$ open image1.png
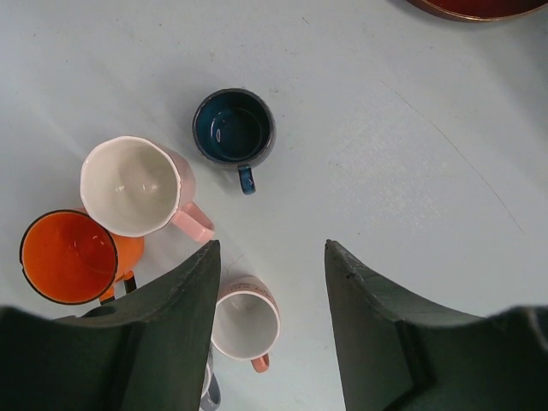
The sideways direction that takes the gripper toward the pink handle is left.
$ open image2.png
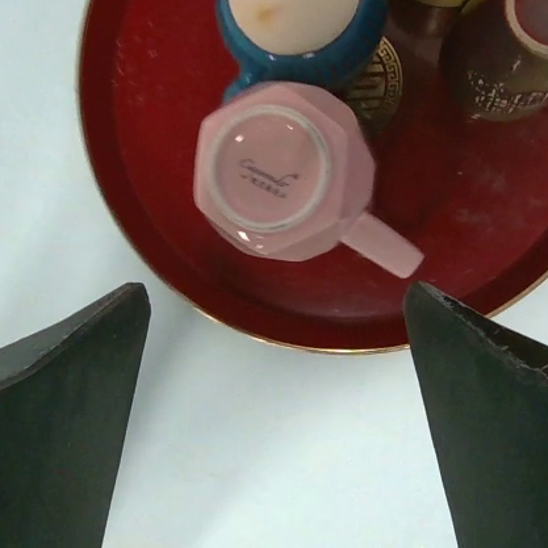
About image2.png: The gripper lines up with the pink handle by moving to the right.
